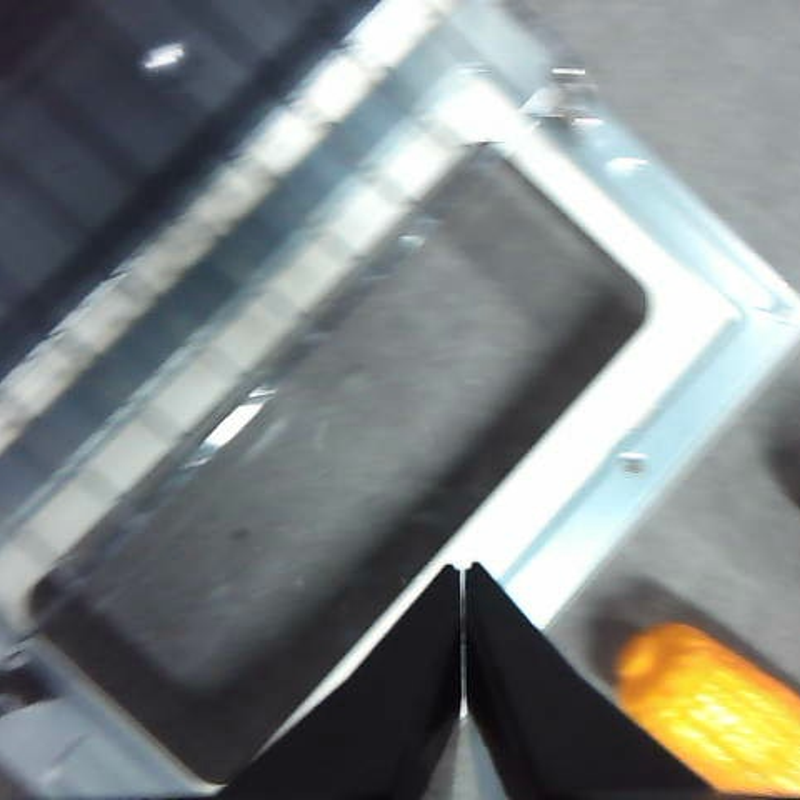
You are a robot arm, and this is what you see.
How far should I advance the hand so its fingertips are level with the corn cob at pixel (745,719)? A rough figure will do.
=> approximately 10 cm
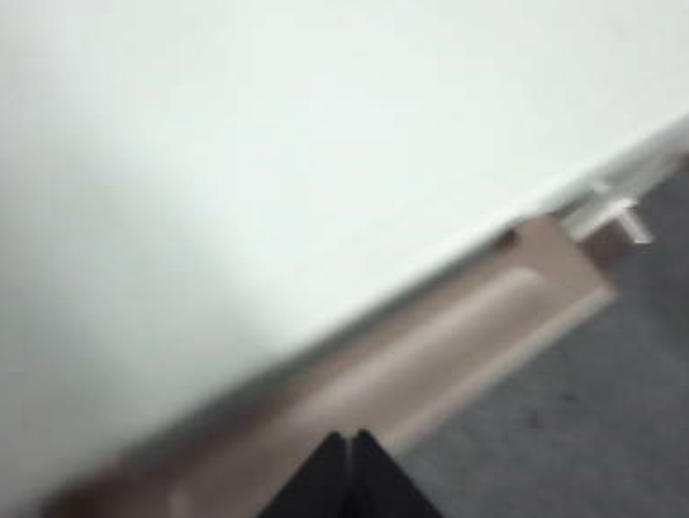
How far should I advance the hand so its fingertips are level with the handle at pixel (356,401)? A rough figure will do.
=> approximately 4 cm
